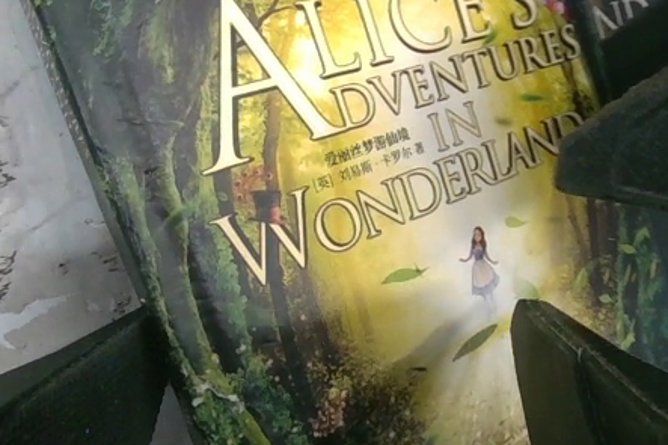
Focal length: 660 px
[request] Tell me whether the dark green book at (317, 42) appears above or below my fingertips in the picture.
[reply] The dark green book at (317, 42) appears above the fingertips in the picture.
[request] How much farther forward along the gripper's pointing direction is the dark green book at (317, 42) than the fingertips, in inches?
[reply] 2 inches in the pointing direction.
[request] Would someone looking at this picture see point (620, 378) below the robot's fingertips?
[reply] Yes.
